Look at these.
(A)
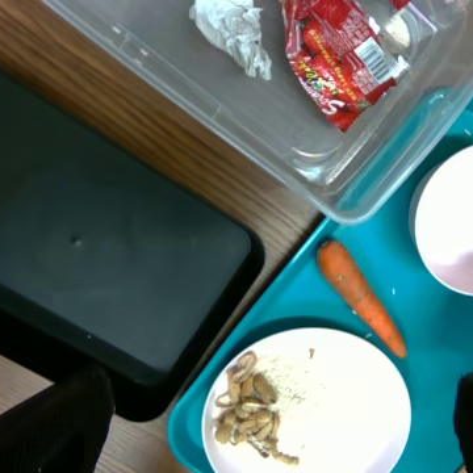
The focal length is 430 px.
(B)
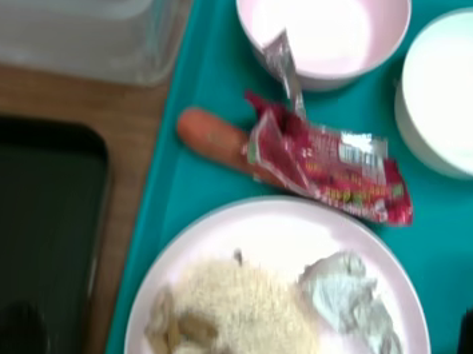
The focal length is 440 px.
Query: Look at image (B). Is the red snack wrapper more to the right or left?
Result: right
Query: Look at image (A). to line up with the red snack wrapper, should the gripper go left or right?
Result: right
